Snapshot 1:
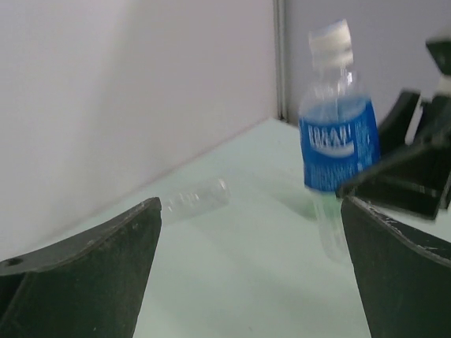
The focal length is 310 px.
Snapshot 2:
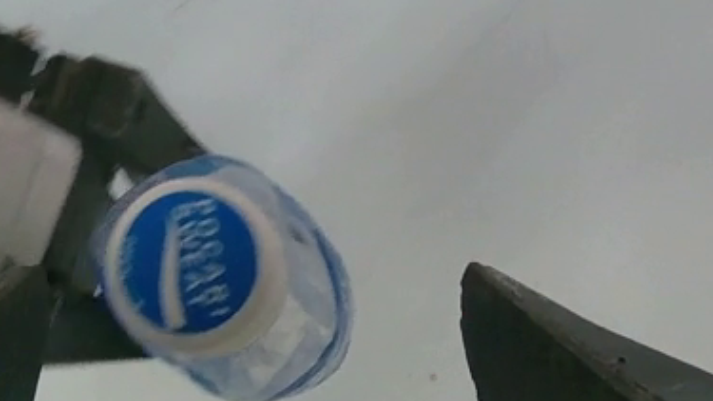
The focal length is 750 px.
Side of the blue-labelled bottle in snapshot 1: right.
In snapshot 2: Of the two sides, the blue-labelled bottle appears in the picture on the left.
